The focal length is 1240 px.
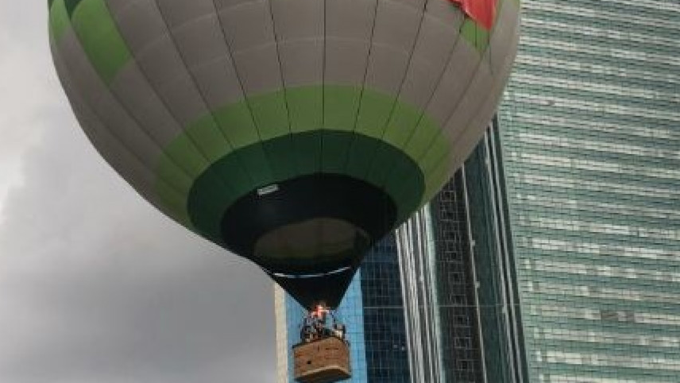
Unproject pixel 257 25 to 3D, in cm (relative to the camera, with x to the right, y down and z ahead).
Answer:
(-185, -372, 2806)

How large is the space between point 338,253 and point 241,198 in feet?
10.6

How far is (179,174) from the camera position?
100 ft

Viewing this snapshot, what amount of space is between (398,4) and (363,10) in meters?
0.83

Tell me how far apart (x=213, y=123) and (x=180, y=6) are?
281 cm

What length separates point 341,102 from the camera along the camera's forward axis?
28.8 m

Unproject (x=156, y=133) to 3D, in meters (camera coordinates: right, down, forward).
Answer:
(-4.43, -1.41, 30.03)

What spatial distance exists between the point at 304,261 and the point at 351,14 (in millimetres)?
6726

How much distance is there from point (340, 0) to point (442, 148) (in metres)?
5.49

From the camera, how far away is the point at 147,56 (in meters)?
29.0

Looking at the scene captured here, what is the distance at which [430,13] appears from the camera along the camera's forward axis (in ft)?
94.6

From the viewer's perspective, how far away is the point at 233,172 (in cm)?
2963

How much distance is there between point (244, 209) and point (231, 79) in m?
3.36

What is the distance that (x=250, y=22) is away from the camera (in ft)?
92.1

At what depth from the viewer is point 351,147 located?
96.5ft

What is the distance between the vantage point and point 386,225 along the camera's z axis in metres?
31.8

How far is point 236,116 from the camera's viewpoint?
29.0 m

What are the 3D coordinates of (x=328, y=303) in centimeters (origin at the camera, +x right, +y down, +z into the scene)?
(-30, 290, 3193)
